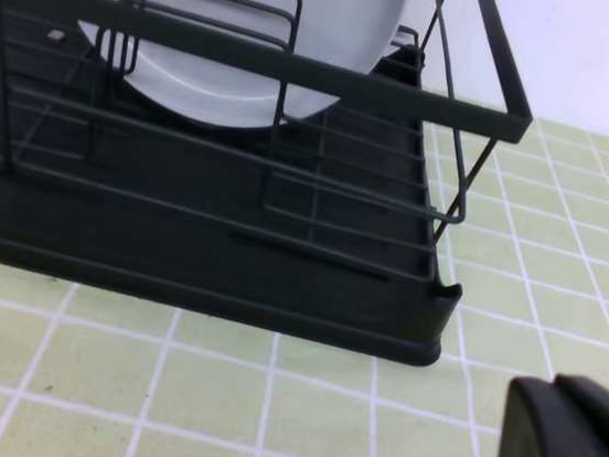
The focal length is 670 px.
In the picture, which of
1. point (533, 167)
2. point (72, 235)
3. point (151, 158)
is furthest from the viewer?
point (533, 167)

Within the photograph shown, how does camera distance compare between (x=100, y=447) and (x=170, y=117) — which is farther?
(x=170, y=117)

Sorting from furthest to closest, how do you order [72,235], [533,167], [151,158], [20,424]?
[533,167] > [151,158] > [72,235] > [20,424]

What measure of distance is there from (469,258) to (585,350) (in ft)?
0.27

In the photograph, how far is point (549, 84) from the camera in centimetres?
58.5

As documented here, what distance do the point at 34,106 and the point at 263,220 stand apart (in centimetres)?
14.5

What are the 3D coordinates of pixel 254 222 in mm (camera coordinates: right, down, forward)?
(-27, -3, 361)

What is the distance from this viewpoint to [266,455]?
10.58 inches

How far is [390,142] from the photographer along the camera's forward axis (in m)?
0.46

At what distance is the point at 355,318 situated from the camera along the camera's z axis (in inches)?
12.97

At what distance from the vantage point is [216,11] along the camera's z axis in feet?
1.35

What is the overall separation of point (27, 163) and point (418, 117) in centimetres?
18.7

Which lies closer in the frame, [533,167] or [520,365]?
[520,365]

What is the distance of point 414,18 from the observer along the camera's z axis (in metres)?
0.56

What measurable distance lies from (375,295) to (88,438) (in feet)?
0.52

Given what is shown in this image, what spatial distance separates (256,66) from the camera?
26.6 cm

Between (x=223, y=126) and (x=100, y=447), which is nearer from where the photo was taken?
(x=100, y=447)

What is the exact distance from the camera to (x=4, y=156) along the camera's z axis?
31.3cm

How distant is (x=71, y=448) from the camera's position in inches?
9.76

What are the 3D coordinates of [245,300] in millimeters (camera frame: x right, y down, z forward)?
(-28, 35, 319)

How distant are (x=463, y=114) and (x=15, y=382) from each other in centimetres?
20.8

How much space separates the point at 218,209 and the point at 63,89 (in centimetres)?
13.0

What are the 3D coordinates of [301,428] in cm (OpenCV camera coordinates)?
(-0.1, 8.5, 28.4)
